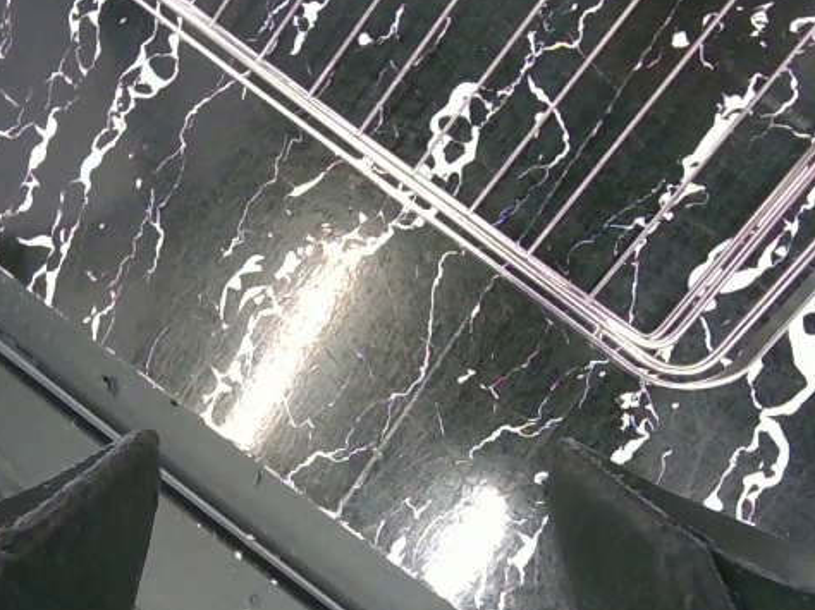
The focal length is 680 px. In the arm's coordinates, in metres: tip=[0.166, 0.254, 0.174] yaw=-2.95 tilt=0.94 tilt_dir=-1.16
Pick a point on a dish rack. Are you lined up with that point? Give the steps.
Dish rack: pixel (642, 351)
Where the gripper would land if lowered vertically: (454, 424)
Error right in the picture ≈ 0.079 m
Error up in the picture ≈ 0.030 m
Picture right, in the arm's axes = (cos(yaw), sin(yaw)) = (cos(-2.95), sin(-2.95)) = (-0.982, -0.190)
Picture up, in the arm's axes = (-sin(yaw), cos(yaw)) = (0.190, -0.982)
Move = error right * picture right + error up * picture up = 0.079 * (-0.982, -0.190) + 0.030 * (0.190, -0.982) = (-0.072, -0.044) m
Goal = tip + move = (0.166, 0.254) + (-0.072, -0.044) = (0.094, 0.210) m
Length of the move = sqrt((-0.072)^2 + (-0.044)^2) = 0.084 m
Lined up (within 0.02 m)? 0.084 >= 0.02, so no
